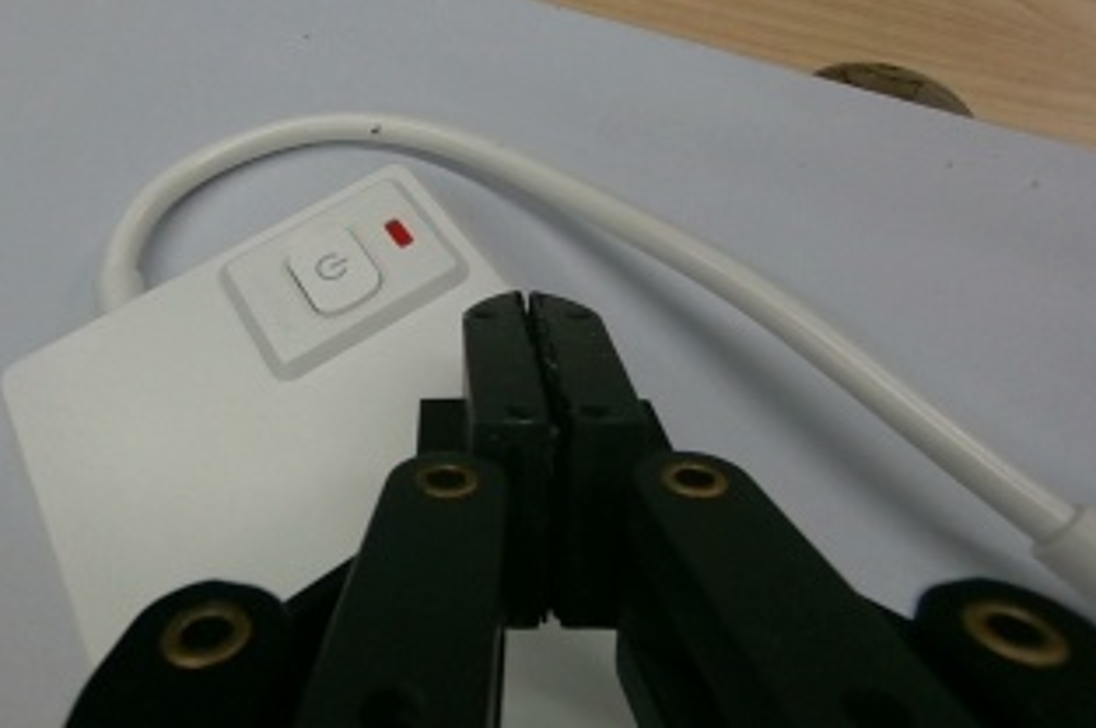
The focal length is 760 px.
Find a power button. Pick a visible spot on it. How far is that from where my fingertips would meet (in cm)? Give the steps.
Where the fingertips would meet: at (521, 352), depth: about 11.2 cm
Power button: at (330, 264), depth: about 13.7 cm
Ahead = object depth - fingertip depth = 13.7 - 11.2 = 2.5 cm
Right of the fingertips: about -3.2 cm
Down from the fingertips: about -1.4 cm
Straight-line distance = sqrt(ahead^2 + right^2 + down^2) = sqrt(2.5^2 + (-3.2)^2 + (-1.4)^2) = 4.3 cm
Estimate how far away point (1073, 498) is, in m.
0.131
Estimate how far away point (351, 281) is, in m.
0.134
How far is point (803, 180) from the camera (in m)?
0.172
